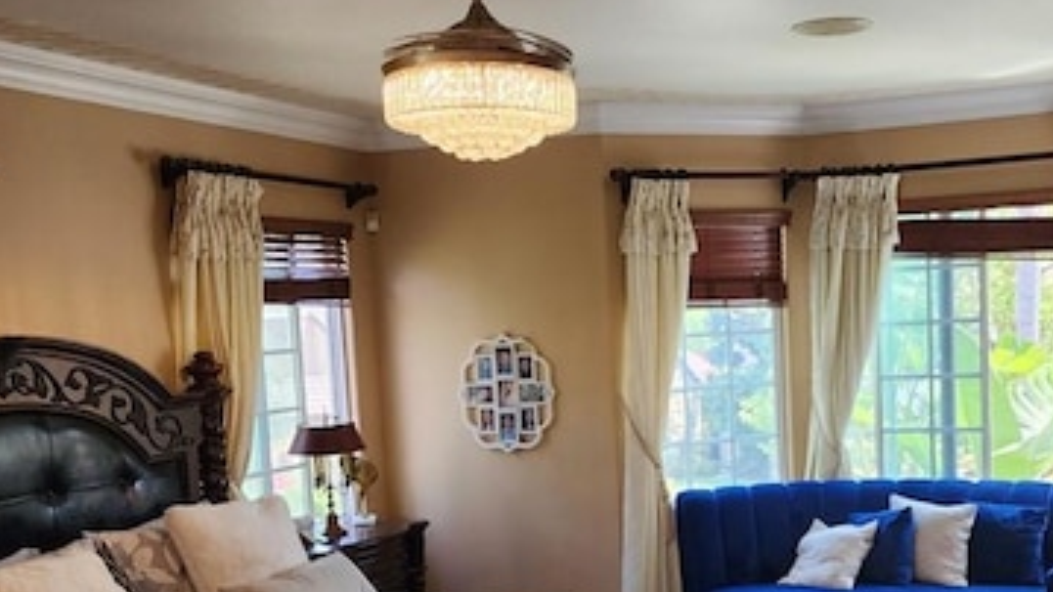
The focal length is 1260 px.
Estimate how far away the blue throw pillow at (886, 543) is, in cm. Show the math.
Edge pixels: (883, 510), (883, 586)
Actual size ~ 32.5 cm
Apparent size = 586 - 510 = 76 px
Distance = focal length * actual size / apparent size = 1260 * 32.5 / 76 = 538.8 cm
